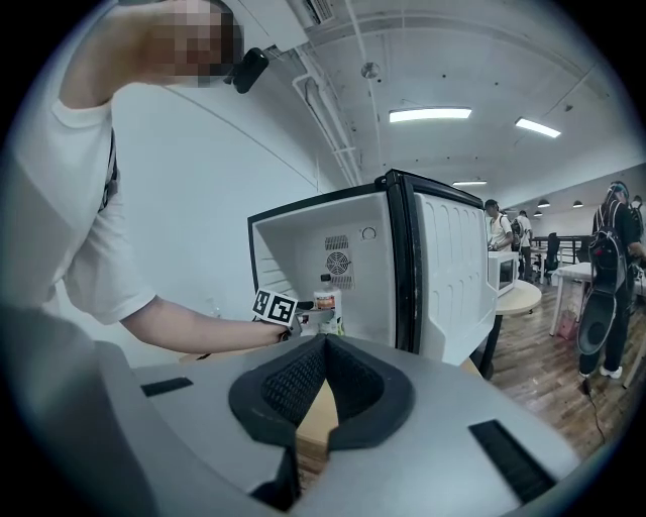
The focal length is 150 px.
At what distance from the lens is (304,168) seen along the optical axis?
2.000 metres

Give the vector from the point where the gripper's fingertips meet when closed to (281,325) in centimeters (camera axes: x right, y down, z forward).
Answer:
(-8.6, 9.5, 20.7)

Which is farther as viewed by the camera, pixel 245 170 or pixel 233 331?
pixel 245 170

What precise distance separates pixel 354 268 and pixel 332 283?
104mm

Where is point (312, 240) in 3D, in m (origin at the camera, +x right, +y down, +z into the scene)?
(-0.043, -0.069, 0.592)

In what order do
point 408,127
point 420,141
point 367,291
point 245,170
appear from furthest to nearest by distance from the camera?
point 420,141 > point 408,127 > point 245,170 > point 367,291

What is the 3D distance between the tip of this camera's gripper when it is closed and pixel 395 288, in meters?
0.233

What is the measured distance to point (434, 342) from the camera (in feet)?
0.720

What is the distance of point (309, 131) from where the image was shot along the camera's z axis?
7.079 feet

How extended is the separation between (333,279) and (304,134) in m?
2.505

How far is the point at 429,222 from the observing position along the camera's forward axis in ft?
0.857

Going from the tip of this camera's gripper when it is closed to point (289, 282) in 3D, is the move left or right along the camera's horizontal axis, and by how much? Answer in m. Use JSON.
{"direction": "left", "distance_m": 0.124}

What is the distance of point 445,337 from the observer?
0.666 ft

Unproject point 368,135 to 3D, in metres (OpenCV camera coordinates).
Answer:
(1.053, -2.841, 2.898)

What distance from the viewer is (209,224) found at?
0.769 m

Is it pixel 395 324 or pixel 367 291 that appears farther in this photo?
pixel 367 291

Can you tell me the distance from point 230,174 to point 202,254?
0.598 metres

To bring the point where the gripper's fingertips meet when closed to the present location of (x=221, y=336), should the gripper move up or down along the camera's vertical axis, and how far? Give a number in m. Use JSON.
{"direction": "down", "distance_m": 0.101}

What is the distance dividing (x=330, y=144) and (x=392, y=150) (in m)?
2.324

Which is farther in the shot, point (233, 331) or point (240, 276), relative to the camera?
point (240, 276)

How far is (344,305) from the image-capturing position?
556mm

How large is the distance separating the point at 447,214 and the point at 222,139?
1329 millimetres

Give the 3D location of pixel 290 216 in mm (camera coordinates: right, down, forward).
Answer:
(-89, -111, 393)

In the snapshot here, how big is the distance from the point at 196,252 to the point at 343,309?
0.812 meters

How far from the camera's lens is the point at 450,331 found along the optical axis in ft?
0.953

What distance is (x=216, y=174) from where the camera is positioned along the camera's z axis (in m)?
0.789

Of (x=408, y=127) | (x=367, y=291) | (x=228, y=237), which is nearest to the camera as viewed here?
(x=367, y=291)
